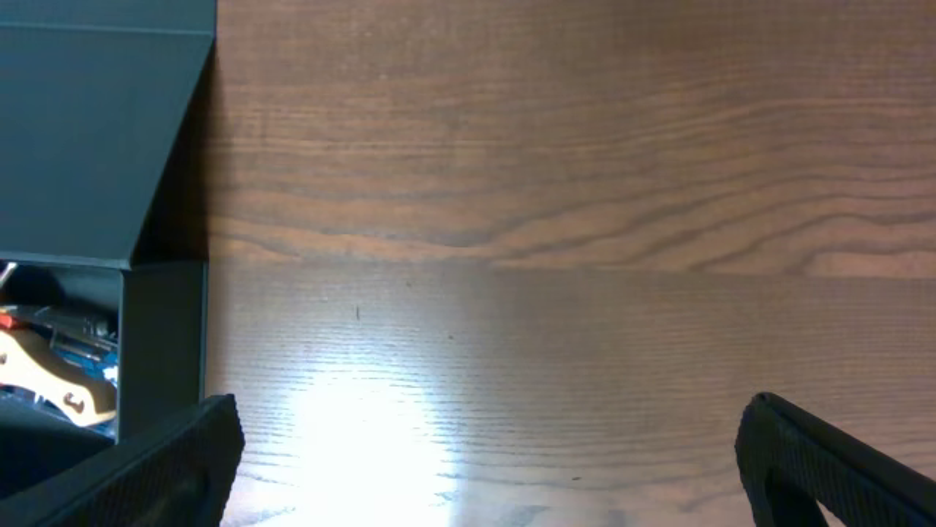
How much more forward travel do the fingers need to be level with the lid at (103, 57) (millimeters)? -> 297 millimeters
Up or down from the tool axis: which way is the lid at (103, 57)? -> up
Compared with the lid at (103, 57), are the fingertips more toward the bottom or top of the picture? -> bottom
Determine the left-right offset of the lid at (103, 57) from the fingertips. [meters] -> left by 0.264 meters
